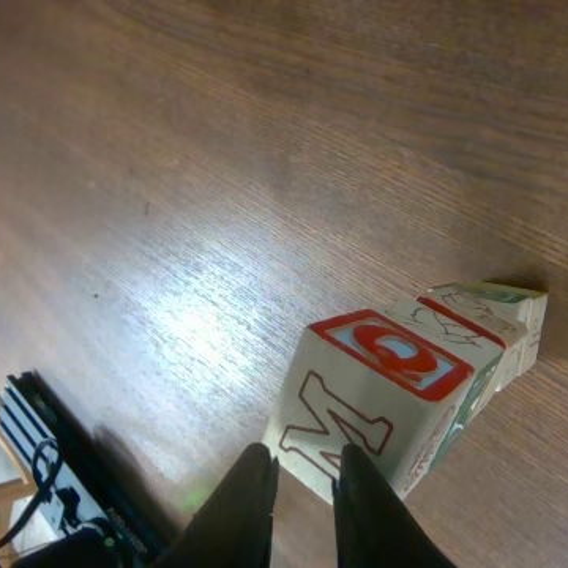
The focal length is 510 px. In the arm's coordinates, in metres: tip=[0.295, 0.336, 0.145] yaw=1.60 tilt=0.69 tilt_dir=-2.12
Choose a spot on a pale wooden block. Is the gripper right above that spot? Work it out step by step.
Pale wooden block: pixel (377, 381)
Spot straight below the gripper: (334, 451)
Error right in the image ~ 0.006 m
Error up in the image ~ 0.015 m
Image right, in the arm's axes = (cos(yaw), sin(yaw)) = (cos(1.60), sin(1.60)) = (-0.029, 1.000)
Image up, in the arm's axes = (-sin(yaw), cos(yaw)) = (-1.000, -0.029)
Move = error right * image right + error up * image up = 0.006 * (-0.029, 1.000) + 0.015 * (-1.000, -0.029) = (-0.015, 0.006) m
Target = tip + move = (0.295, 0.336) + (-0.015, 0.006) = (0.280, 0.342) m
Distance to move = sqrt((-0.015)**2 + 0.006**2) = 0.016 m
Lined up (within 0.02 m)? 0.016 < 0.02, so yes
